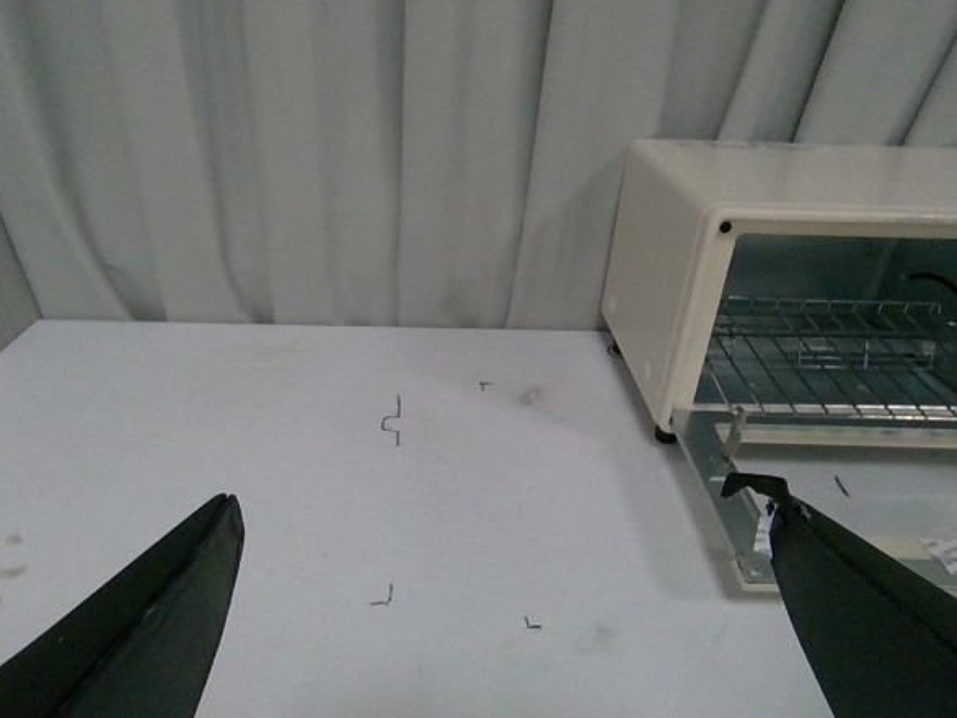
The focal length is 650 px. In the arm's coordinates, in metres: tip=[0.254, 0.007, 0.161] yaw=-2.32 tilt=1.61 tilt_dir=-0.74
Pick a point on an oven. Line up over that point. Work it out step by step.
Oven: pixel (680, 271)
Going straight down, the gripper lands: below the picture
Error right in the picture ≈ 0.162 m
Error up in the picture ≈ 0.341 m
Picture right, in the arm's axes = (cos(yaw), sin(yaw)) = (cos(-2.32), sin(-2.32)) = (-0.681, -0.732)
Picture up, in the arm's axes = (-sin(yaw), cos(yaw)) = (0.732, -0.681)
Move = error right × picture right + error up × picture up = 0.162 × (-0.681, -0.732) + 0.341 × (0.732, -0.681) = (0.139, -0.351) m
New position = tip + move = (0.254, 0.007) + (0.139, -0.351) = (0.393, -0.344) m
Distance to move = √(0.139² + (-0.351)²) = 0.378 m
Lined up before moving (within 0.02 m)? 0.378 ≥ 0.02, so no
